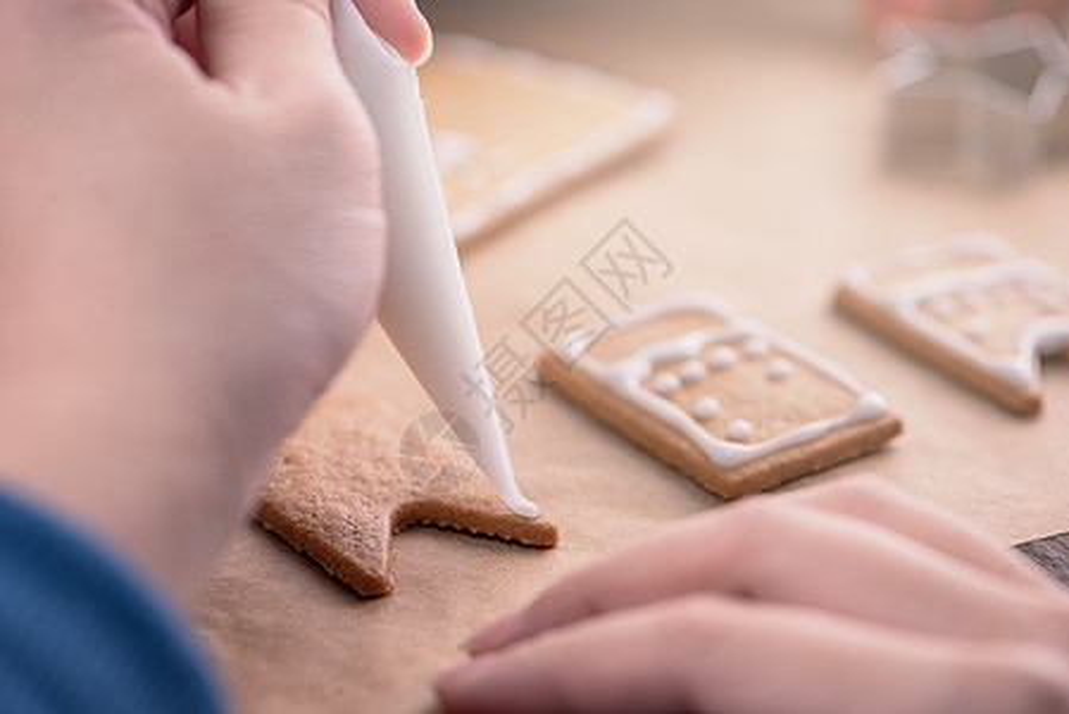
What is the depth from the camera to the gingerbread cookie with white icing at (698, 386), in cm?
47.5
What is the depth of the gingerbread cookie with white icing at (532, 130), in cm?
61.8
